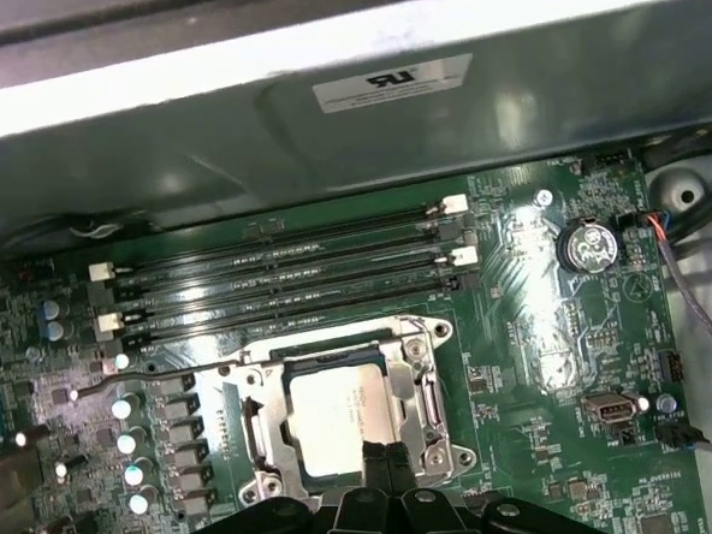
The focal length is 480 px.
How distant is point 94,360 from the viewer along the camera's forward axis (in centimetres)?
20.6

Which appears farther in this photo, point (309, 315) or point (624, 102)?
point (309, 315)

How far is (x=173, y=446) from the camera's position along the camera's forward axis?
203mm

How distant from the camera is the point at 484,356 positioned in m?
0.200

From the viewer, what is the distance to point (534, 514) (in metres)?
0.102

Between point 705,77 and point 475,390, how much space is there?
133mm

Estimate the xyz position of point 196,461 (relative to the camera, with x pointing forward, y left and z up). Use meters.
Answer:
(0.197, 0.067, -0.082)

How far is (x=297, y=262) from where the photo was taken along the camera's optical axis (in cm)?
20.2

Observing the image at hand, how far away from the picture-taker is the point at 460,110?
4.68 inches

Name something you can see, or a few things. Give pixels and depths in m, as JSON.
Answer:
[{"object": "thin locking lever rod", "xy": [154, 374], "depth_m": 0.204}, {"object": "cpu cover", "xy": [425, 393], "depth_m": 0.195}, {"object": "case wall", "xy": [332, 137], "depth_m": 0.124}]

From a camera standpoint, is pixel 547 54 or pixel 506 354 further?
pixel 506 354

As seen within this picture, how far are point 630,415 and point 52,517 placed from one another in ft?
0.818

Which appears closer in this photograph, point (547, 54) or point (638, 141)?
point (547, 54)

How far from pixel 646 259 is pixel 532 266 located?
0.048 metres

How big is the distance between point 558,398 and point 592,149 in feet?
0.345

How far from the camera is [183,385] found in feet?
0.651

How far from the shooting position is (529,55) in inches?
3.66

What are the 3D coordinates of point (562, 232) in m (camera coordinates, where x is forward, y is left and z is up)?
(0.199, -0.087, 0.014)
